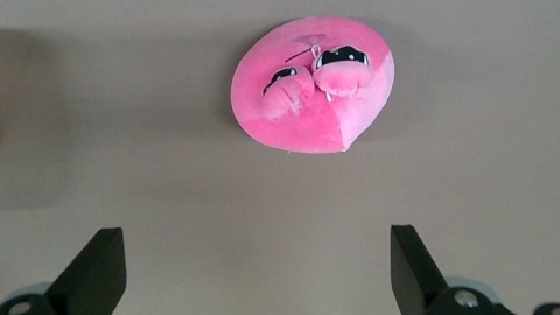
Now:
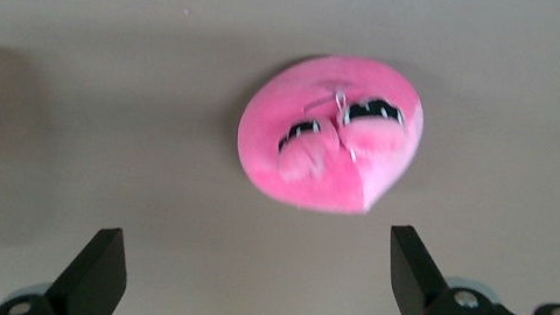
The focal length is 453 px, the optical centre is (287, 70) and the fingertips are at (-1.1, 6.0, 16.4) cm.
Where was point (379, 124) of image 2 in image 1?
[346, 65]
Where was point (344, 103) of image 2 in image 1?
[319, 52]
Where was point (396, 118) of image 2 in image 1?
[362, 61]
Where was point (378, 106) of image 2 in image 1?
[347, 52]
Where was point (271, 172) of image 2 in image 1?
[259, 117]
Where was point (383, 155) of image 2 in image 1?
[351, 93]
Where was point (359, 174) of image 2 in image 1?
[336, 114]
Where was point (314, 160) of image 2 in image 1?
[292, 98]
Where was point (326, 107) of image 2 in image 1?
[303, 57]
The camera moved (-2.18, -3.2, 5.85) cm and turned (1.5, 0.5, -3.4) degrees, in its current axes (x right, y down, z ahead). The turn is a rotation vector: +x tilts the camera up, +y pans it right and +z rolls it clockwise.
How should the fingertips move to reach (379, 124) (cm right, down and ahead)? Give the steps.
Match in image 1: (346, 65)
Lens distortion: small
Corrected for the turn = (346, 65) rotated by (-1.5, -0.5, 3.4) degrees = (342, 80)
Disparity in y = 80 - 124 = -44 px
Pixels from centre = 80 - 70 = 10 px
Depth = (focal length × move down - pixels from centre × move ahead) / disparity = (453 × (-3.2) - 10 × 5.85) / (-44) = (-1449.6 - 58.5) / (-44) = -1508.1 / (-44) = 34.3 cm
Right of the camera = (x - centre x) × depth / focal length = (379 - 287) × 34.3 / 453 = 7.0 cm
Down from the camera = (y - centre y) × depth / focal length = (124 - 70) × 34.3 / 453 = 4.1 cm
Offset = (right, down, depth) - fingertips = (7.0, 4.1, 34.3) - (-1.1, 6.0, 16.4) = (8.1, -1.9, 17.9) cm
Between the fingers? no
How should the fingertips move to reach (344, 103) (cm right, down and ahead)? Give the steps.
Match in image 1: (319, 52)
Lens distortion: small
Corrected for the turn = (319, 52) rotated by (-1.5, -0.5, 3.4) degrees = (316, 66)
Disparity in y = 66 - 103 = -37 px
Pixels from centre = 66 - 70 = -4 px
Depth = (focal length × move down - pixels from centre × move ahead) / disparity = (453 × (-3.2) - (-4) × 5.85) / (-37) = (-1449.6 - (-23.4)) / (-37) = -1426.2 / (-37) = 38.5 cm
Right of the camera = (x - centre x) × depth / focal length = (344 - 287) × 38.5 / 453 = 4.8 cm
Down from the camera = (y - centre y) × depth / focal length = (103 - 70) × 38.5 / 453 = 2.8 cm
Offset = (right, down, depth) - fingertips = (4.8, 2.8, 38.5) - (-1.1, 6.0, 16.4) = (5.9, -3.2, 22.1) cm
Between the fingers? no
